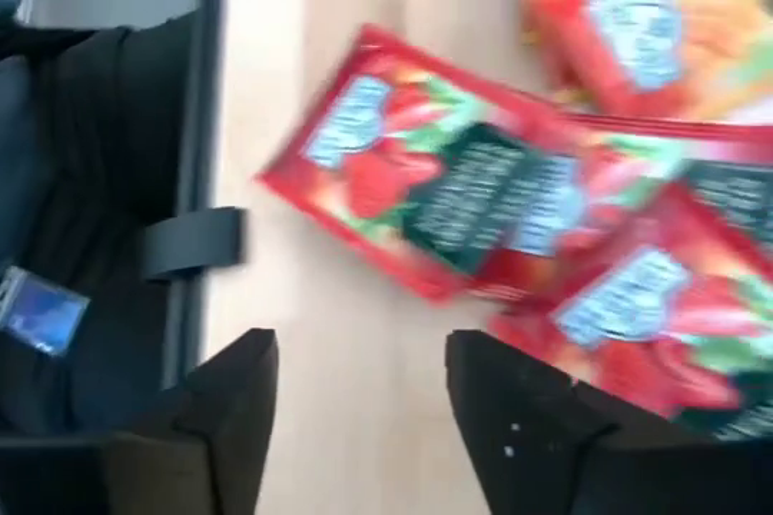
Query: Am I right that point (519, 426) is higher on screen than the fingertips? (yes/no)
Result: No.
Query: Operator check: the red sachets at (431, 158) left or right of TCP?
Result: Confirmed: right.
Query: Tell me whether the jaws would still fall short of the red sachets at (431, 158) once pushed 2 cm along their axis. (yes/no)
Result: yes
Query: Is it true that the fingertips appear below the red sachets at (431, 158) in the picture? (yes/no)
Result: Yes.
